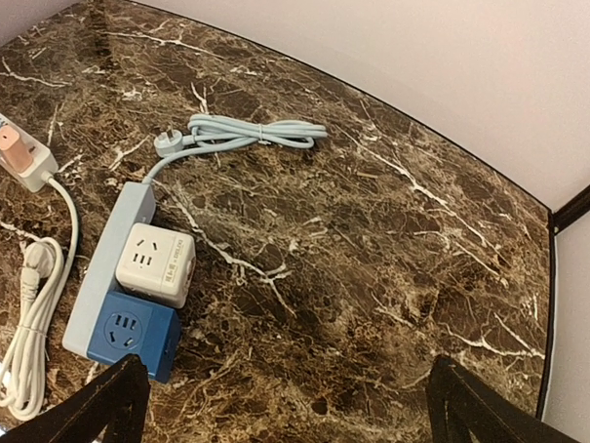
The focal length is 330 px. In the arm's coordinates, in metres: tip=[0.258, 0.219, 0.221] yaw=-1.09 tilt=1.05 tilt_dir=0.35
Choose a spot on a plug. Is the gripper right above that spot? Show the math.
Plug: at (168, 142)
Going straight down, the gripper lands at: (239, 396)
Gap right in the image ≈ -0.105 m
Gap up in the image ≈ 0.264 m
Image right, in the arm's axes = (cos(yaw), sin(yaw)) = (cos(-1.09), sin(-1.09)) = (0.462, -0.887)
Image up, in the arm's axes = (-sin(yaw), cos(yaw)) = (0.887, 0.462)
Move = gap right × image right + gap up × image up = -0.105 × (0.462, -0.887) + 0.264 × (0.887, 0.462) = (0.186, 0.215) m
Goal = tip + move = (0.258, 0.219) + (0.186, 0.215) = (0.444, 0.434) m
Length of the move = √(0.186² + 0.215²) = 0.284 m
Lined up (within 0.02 m)? 0.284 ≥ 0.02, so no
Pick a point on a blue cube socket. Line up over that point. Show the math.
Blue cube socket: at (137, 326)
Going straight down, the gripper lands at: (239, 396)
Gap right in the image ≈ -0.086 m
Gap up in the image ≈ 0.044 m
Image right, in the arm's axes = (cos(yaw), sin(yaw)) = (cos(-1.09), sin(-1.09)) = (0.462, -0.887)
Image up, in the arm's axes = (-sin(yaw), cos(yaw)) = (0.887, 0.462)
Move = gap right × image right + gap up × image up = -0.086 × (0.462, -0.887) + 0.044 × (0.887, 0.462) = (-0.001, 0.097) m
Goal = tip + move = (0.258, 0.219) + (-0.001, 0.097) = (0.257, 0.316) m
Length of the move = √((-0.001)² + 0.097²) = 0.097 m
Lined up before moving (within 0.02 m)? 0.097 ≥ 0.02, so no
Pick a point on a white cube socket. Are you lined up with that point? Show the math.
White cube socket: at (155, 266)
Going straight down, the gripper lands at: (239, 396)
Gap right in the image ≈ -0.079 m
Gap up in the image ≈ 0.095 m
Image right, in the arm's axes = (cos(yaw), sin(yaw)) = (cos(-1.09), sin(-1.09)) = (0.462, -0.887)
Image up, in the arm's axes = (-sin(yaw), cos(yaw)) = (0.887, 0.462)
Move = gap right × image right + gap up × image up = -0.079 × (0.462, -0.887) + 0.095 × (0.887, 0.462) = (0.048, 0.114) m
Goal = tip + move = (0.258, 0.219) + (0.048, 0.114) = (0.306, 0.333) m
Length of the move = √(0.048² + 0.114²) = 0.124 m
Lined up (within 0.02 m)? 0.124 ≥ 0.02, so no
